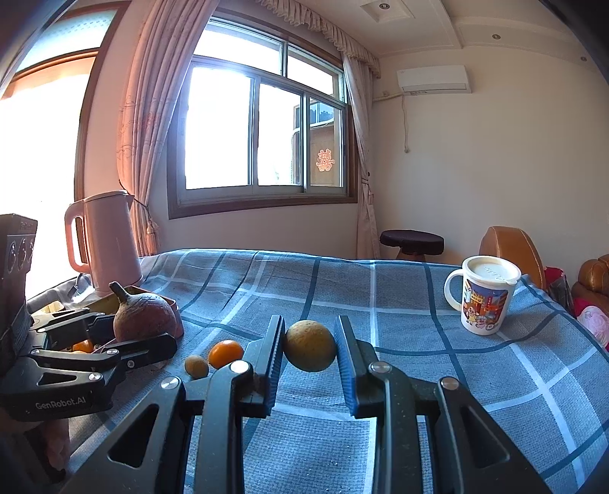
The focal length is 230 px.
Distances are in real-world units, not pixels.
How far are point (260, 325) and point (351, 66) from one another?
2.50 m

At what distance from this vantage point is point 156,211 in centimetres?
101.6

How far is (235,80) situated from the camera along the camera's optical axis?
1213 mm

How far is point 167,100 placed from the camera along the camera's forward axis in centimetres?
79.4

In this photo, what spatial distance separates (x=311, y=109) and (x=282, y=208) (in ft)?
3.39

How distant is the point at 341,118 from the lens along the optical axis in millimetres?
2041

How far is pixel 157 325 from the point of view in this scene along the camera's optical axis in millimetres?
130

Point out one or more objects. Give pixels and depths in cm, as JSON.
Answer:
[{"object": "little tan fruit", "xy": [196, 366], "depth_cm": 20.7}, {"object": "yellow-brown round fruit", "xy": [310, 345], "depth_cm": 10.2}, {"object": "cartoon-printed white mug", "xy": [485, 300], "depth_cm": 24.5}, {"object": "blue checked cloth", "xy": [380, 288], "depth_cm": 38.0}, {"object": "small mandarin", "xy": [225, 353], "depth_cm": 22.3}]

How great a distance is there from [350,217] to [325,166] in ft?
1.91

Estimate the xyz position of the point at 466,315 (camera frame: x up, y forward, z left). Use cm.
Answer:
(-8.1, 28.4, -23.9)

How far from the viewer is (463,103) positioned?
152.0 cm

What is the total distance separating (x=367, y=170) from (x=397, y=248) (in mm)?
872

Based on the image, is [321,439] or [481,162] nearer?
[321,439]

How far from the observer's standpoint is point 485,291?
0.24 m

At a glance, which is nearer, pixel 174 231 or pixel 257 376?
pixel 257 376

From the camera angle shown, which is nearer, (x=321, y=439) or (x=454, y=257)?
(x=321, y=439)

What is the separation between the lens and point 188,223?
1.18 meters

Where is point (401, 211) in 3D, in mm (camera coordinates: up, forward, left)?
(545, 2322, -1013)
